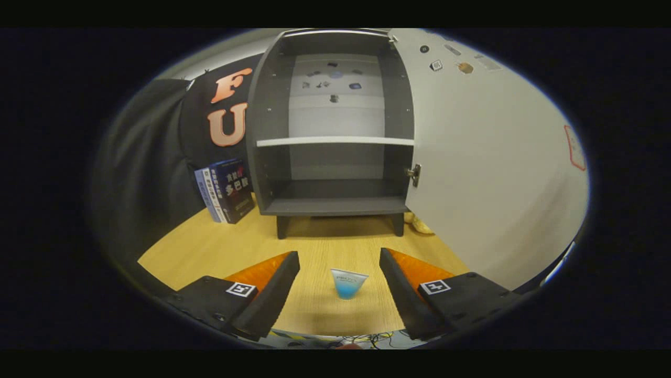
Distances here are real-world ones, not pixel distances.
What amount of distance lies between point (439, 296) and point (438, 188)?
0.29 m

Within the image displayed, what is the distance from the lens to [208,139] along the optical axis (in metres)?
0.77

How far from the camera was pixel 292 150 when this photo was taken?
25.87 inches

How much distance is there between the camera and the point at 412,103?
0.34 metres

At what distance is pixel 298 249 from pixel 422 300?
39.3 centimetres

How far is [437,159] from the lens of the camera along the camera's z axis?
291mm

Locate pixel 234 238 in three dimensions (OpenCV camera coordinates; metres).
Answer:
(-0.330, 0.151, 0.450)

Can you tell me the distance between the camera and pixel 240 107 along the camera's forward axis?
0.70 meters

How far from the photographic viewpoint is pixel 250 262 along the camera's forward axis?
35.8 centimetres

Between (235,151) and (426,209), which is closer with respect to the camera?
(426,209)

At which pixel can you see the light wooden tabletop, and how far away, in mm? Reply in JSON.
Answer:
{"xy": [209, 247], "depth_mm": 391}

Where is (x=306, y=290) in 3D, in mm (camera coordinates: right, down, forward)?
(-66, 213, 288)

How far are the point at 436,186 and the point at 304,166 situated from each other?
0.53 metres

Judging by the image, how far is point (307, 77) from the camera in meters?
0.54

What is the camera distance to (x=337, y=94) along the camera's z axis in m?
0.58

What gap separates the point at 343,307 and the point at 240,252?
12.44 inches

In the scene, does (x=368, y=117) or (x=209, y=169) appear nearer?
(x=209, y=169)
